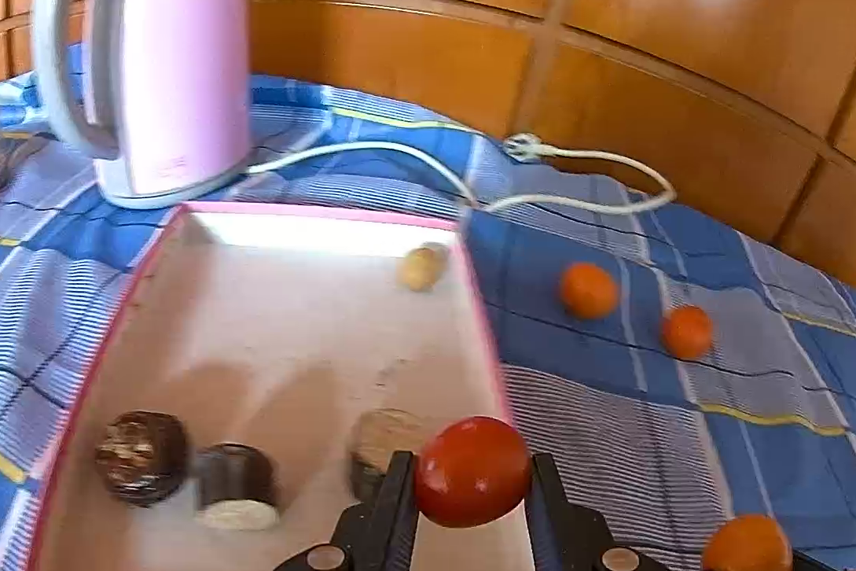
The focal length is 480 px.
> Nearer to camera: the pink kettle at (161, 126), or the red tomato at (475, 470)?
red tomato
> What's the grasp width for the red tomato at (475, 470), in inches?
1.0
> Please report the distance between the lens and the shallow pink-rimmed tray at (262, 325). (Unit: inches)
9.8
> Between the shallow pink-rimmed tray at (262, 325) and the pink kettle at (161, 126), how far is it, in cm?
18.1
